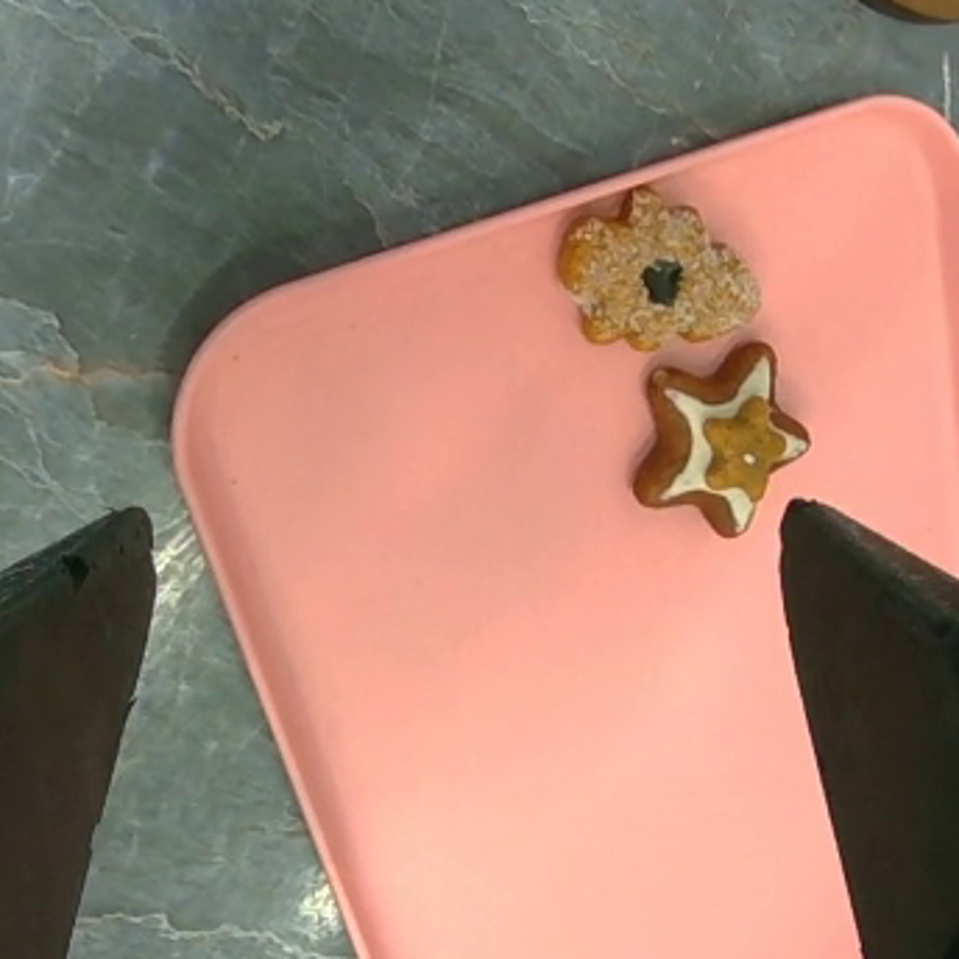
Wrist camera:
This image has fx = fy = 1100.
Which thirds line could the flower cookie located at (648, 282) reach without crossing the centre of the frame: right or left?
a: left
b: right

b

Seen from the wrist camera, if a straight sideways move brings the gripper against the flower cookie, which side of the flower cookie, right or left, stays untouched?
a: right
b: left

a

